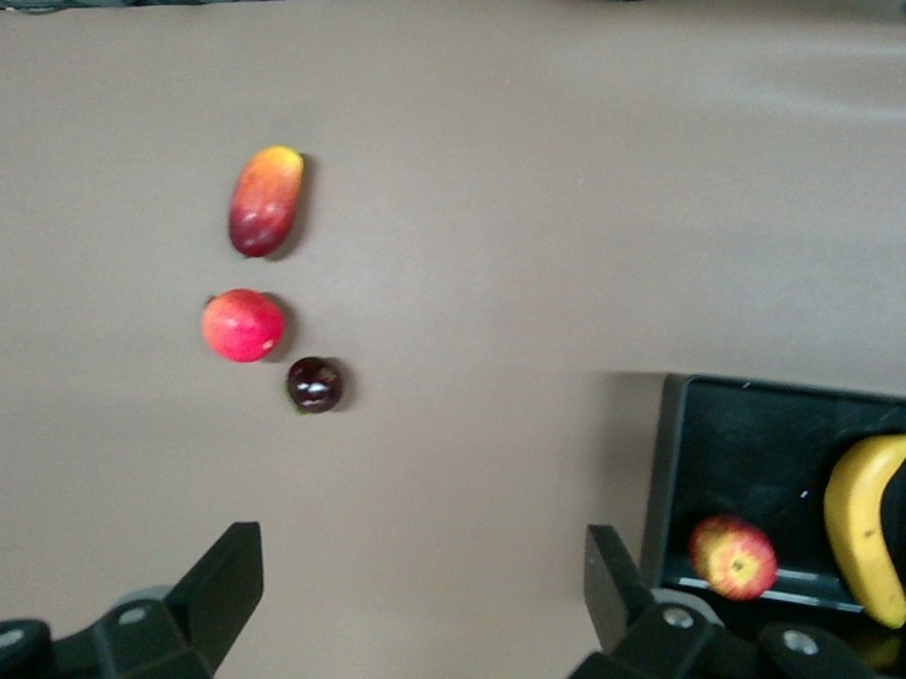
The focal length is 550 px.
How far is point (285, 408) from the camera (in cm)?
62.1
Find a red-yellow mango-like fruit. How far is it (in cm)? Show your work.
Pixel: (265, 194)
Opposite edges: (252, 257), (276, 146)
Span in the image = √((276 − 252)² + (257 − 146)²) = 114 px
True span ≈ 11.7 cm
Distance = focal length × true span ÷ span in the image = 550 × 11.7 ÷ 114 = 56.4 cm
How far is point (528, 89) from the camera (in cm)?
56.6
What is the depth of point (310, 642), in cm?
63.3
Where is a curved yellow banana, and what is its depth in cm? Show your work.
Pixel: (859, 477)
Opposite edges: (864, 440), (864, 607)
Span in the image = 607 − 440 = 167 px
True span ≈ 15.6 cm
Distance = focal length × true span ÷ span in the image = 550 × 15.6 ÷ 167 = 51.4 cm
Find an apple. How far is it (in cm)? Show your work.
Pixel: (731, 550)
Opposite edges: (707, 582), (760, 529)
Span in the image = √((760 − 707)² + (582 − 529)²) = 75 px
True span ≈ 7.0 cm
Distance = focal length × true span ÷ span in the image = 550 × 7.0 ÷ 75 = 51.3 cm
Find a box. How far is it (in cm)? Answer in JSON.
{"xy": [750, 449], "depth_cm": 55.5}
